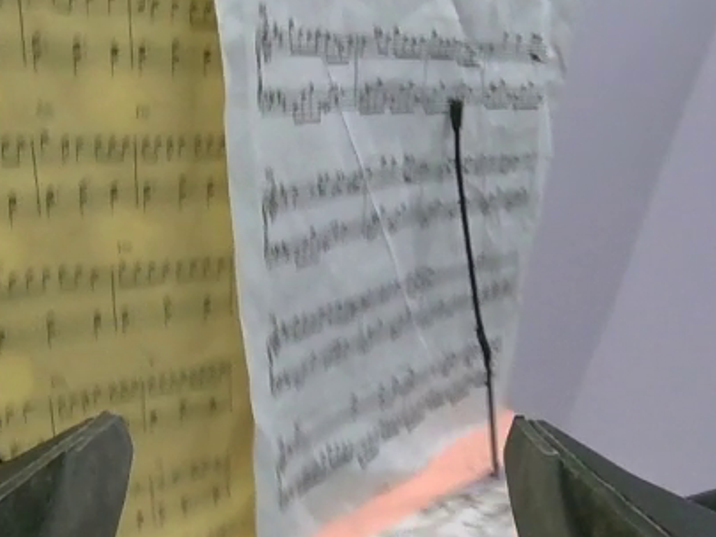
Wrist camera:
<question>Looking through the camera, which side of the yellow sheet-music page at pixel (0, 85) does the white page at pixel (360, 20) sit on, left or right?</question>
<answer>Right</answer>
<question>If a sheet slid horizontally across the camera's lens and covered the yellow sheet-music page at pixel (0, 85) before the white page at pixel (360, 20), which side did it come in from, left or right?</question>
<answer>Left</answer>
